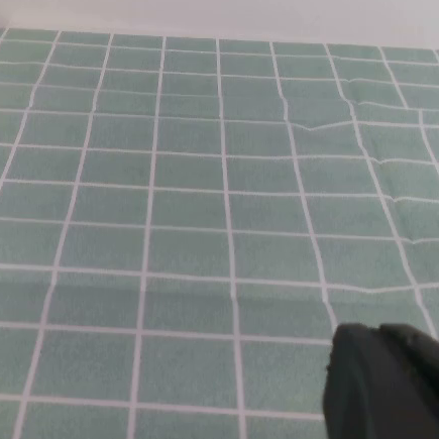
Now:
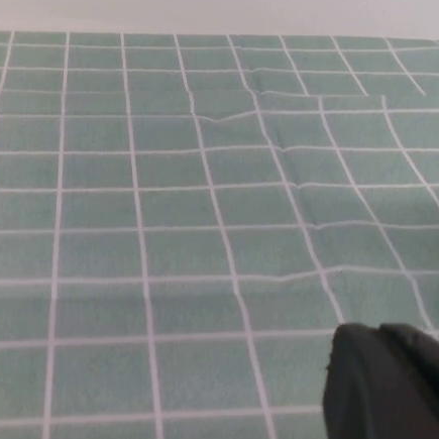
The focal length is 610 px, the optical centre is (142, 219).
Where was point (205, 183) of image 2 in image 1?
[296, 190]
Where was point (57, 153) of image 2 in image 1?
[150, 153]
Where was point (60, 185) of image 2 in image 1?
[151, 183]
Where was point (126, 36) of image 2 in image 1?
[222, 42]
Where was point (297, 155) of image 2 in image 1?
[393, 168]
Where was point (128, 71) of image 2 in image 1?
[222, 76]
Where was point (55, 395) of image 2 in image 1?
[141, 382]
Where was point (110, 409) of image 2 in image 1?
[194, 402]
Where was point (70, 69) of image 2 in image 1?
[165, 72]
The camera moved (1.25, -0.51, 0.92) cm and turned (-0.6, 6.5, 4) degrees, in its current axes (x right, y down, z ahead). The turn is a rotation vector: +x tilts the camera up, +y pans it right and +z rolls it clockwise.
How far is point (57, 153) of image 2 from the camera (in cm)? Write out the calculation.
Match in image 1: (150, 153)
Lens distortion: small
Corrected for the turn = (150, 153) rotated by (0.6, -6.5, -4) degrees = (76, 148)
Parallax in x = 76 − 57 = 19 px
Pixels from centre = 76 − 142 = -66 px
Depth = (focal length × move right − pixels from centre × move ahead) / parallax = (610 × 1.25 − (-66) × 0.92) / 19 = (762.5 − (-60.72)) / 19 = 823.22 / 19 = 43.3 cm
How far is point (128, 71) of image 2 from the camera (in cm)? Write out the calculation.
Match in image 1: (222, 76)
Lens distortion: small
Corrected for the turn = (222, 76) rotated by (0.6, -6.5, -4) degrees = (142, 68)
Parallax in x = 142 − 128 = 14 px
Pixels from centre = 142 − 142 = 0 px
Depth = (focal length × move right − pixels from centre × move ahead) / parallax = (610 × 1.25 − 0 × 0.92) / 14 = (762.5 − 0) / 14 = 762.5 / 14 = 54.5 cm
